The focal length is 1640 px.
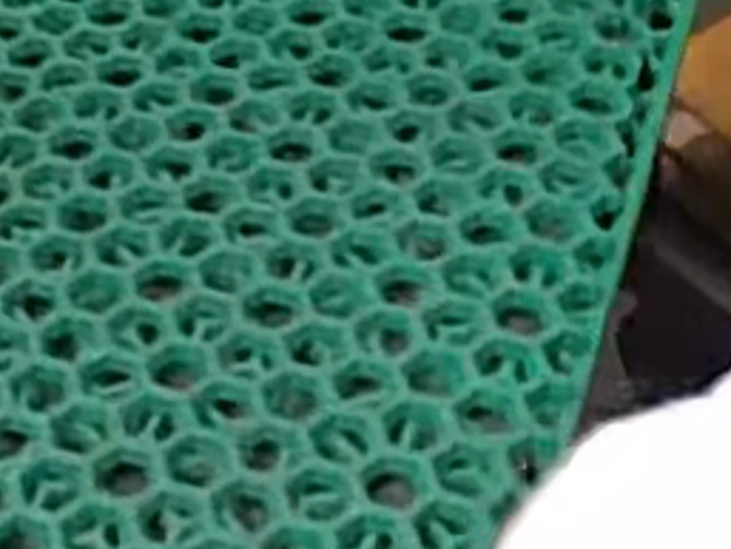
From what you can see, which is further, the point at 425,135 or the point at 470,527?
the point at 425,135

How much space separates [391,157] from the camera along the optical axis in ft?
1.03

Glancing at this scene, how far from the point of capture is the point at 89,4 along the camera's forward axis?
346mm

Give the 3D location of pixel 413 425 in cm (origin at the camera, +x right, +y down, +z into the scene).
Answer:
(0.8, 2.5, 27.1)

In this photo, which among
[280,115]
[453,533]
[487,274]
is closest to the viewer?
[453,533]

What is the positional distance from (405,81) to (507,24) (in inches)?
1.10

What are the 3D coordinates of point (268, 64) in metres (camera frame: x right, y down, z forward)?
(-0.020, -0.043, 0.333)

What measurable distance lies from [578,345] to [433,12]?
0.09 metres

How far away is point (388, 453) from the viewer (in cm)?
26.4

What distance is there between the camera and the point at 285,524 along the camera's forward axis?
255mm

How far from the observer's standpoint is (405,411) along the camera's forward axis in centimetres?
27.2

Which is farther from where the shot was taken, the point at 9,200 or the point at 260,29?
the point at 260,29

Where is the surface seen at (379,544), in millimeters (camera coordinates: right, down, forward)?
(2, 42, 257)

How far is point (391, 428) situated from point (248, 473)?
0.084 ft

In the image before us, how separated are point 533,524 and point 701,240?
751 millimetres

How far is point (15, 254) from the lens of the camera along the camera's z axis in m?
0.29

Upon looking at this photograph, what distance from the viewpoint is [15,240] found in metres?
0.30

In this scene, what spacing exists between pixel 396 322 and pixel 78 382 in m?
0.06

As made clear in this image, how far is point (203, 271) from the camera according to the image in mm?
292

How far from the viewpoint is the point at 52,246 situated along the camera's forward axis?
0.978 ft

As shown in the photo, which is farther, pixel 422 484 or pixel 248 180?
pixel 248 180

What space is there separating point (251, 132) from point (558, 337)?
0.246 feet

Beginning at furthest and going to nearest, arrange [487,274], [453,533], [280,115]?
1. [280,115]
2. [487,274]
3. [453,533]
